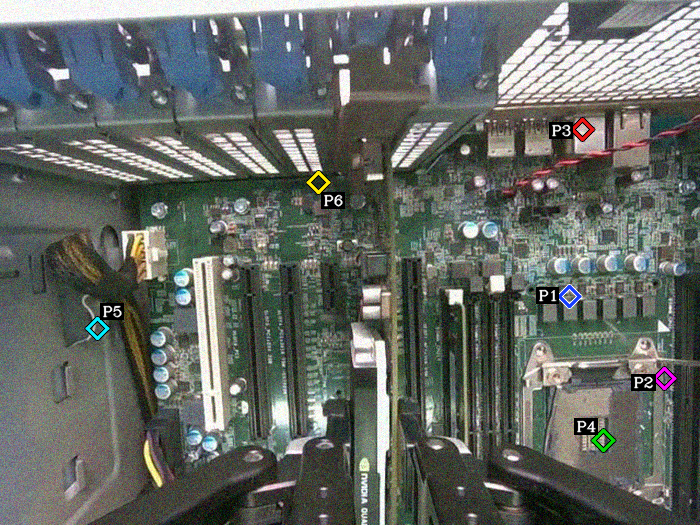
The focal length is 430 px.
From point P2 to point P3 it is 0.141 m.
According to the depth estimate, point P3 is 0.191 m from the camera.
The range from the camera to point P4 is 0.228 m.
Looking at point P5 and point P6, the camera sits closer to point P5.
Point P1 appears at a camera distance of 0.223 m.
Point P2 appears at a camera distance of 0.227 m.
